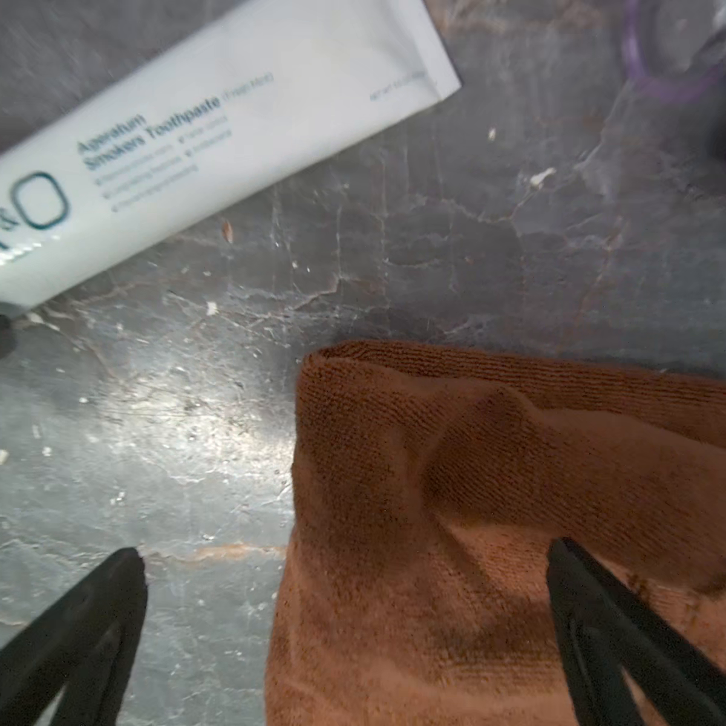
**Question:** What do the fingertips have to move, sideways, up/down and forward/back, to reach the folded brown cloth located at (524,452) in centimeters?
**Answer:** 4.9 right; 1.6 up; 2.6 forward

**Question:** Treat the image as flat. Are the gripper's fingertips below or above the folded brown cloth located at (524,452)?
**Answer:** below

